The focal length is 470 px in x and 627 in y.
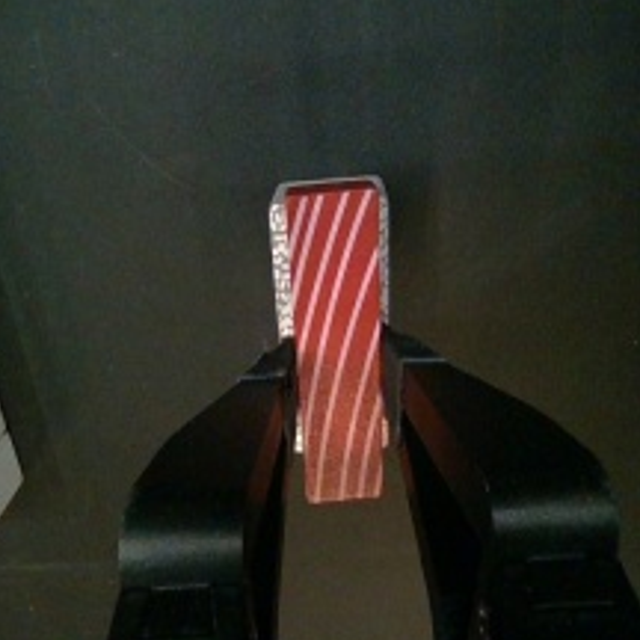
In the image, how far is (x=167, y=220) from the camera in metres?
0.166

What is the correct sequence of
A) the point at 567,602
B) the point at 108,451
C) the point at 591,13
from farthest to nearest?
the point at 108,451 > the point at 591,13 > the point at 567,602

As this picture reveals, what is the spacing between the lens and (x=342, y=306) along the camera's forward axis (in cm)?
12.9

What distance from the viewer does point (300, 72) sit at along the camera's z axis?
0.146 meters

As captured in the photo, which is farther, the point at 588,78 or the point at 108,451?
the point at 108,451

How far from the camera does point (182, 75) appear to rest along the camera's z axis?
5.88 inches

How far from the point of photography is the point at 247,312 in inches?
6.89

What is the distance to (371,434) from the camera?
0.452 ft

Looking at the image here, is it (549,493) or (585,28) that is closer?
(549,493)

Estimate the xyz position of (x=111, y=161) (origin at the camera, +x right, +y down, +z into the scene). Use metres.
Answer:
(-0.073, -0.042, 0.161)

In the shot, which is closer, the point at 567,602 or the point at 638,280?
the point at 567,602

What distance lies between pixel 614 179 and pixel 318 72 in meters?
0.098

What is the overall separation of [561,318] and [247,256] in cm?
11.3

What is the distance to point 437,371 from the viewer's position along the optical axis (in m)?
0.111

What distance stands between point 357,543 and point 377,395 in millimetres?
91

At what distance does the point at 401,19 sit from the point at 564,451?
105 millimetres

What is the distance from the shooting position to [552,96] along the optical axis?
0.141 metres

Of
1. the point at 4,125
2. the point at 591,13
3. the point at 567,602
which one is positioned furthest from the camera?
the point at 4,125

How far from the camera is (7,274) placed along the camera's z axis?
17.9cm

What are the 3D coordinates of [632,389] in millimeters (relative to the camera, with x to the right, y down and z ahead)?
(114, 19, 170)

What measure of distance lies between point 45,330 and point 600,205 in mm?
207

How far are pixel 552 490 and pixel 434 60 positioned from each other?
0.105m

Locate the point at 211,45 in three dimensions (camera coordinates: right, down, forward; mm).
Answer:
(-35, -66, 146)
